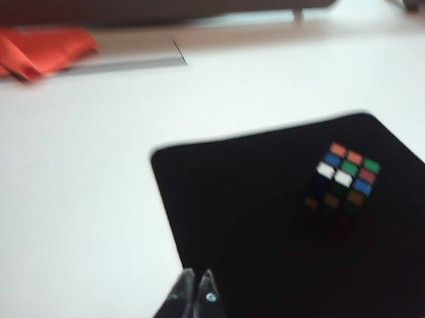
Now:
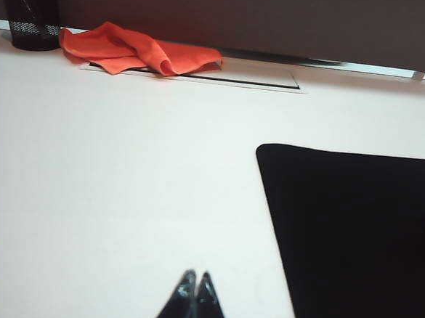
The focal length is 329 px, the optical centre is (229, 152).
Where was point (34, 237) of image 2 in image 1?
out of view
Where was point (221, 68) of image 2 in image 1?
[97, 52]
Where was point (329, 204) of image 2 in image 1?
[223, 200]
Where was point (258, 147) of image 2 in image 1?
[152, 155]
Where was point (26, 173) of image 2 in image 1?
out of view
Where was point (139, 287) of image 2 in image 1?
out of view
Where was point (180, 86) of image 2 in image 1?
[53, 90]
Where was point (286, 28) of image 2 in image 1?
out of view
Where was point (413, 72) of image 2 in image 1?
[292, 12]
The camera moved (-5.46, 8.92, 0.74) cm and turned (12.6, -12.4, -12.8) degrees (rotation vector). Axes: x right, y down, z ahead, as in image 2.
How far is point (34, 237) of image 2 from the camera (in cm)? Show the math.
Same point in image 1: out of view, so can't triangulate
Depth by eye: about 26.9 cm
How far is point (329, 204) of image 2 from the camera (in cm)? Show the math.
Same point in image 1: (223, 200)
Lens distortion: small
Corrected for the turn = (223, 200) rotated by (-12.6, 12.4, 12.8) degrees = (277, 284)
Parallax in y = 284 - 204 = 80 px
Pixels from centre = 284 - 152 = 132 px
Depth = (focal length * move down - pixels from centre * move ahead) / parallax = (329 * 8.92 - 132 * 0.74) / 80 = (2934.68 - 97.68) / 80 = 2837 / 80 = 35.5 cm
